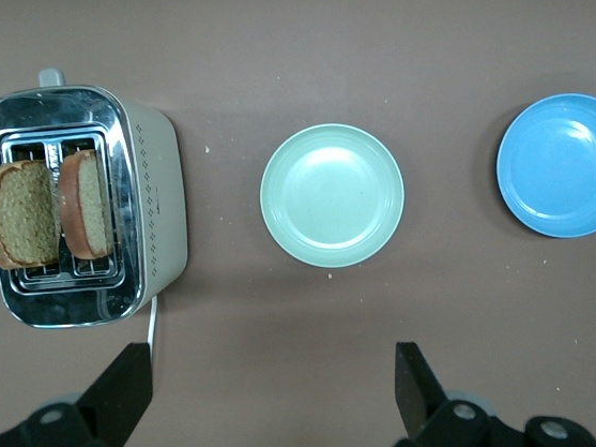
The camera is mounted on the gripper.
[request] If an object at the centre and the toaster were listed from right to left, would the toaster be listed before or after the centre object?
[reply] after
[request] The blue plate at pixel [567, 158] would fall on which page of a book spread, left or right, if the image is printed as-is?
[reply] right
